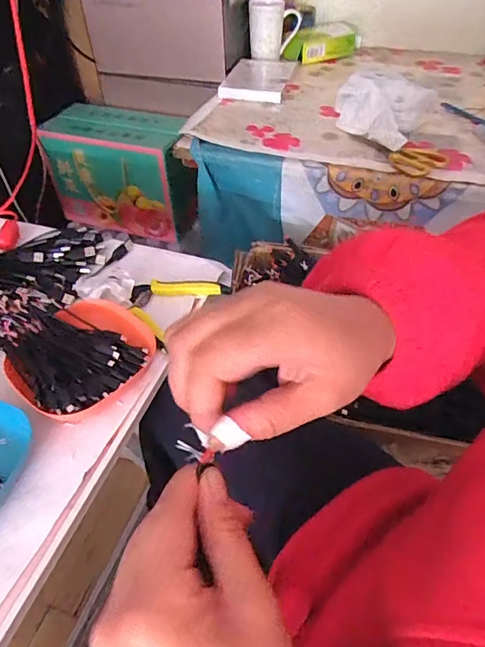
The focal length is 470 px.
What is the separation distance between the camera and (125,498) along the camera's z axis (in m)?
0.909

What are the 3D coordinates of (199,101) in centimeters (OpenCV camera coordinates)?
(-9.6, -49.8, 106.3)

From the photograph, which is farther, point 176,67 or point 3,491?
point 176,67

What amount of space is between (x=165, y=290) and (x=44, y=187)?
2.334 feet

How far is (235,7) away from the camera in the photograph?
0.970 m

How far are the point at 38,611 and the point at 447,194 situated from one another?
0.951 metres

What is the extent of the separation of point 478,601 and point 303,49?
113.5 cm

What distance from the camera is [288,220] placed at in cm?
85.0

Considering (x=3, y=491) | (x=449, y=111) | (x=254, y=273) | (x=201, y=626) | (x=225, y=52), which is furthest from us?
(x=225, y=52)

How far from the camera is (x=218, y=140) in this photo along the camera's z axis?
83.1 centimetres

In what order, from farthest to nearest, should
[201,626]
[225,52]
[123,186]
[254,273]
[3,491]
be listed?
[123,186], [225,52], [254,273], [3,491], [201,626]

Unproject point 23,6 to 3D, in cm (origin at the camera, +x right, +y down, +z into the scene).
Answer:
(-43.7, -63.0, 94.1)

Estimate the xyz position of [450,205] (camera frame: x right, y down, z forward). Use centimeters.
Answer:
(32.2, -18.3, 73.2)

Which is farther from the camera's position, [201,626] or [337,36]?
[337,36]

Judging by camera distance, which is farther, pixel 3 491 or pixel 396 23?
pixel 396 23

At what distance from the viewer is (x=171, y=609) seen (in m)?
0.169

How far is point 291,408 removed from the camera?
229 mm

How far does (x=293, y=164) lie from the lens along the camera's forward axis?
2.559 ft

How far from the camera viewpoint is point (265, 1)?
1.028 m

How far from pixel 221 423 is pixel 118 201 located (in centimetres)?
98.6

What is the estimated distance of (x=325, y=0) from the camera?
1096mm

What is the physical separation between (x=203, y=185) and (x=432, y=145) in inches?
15.61

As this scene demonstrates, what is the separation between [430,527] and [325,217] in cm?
62.4
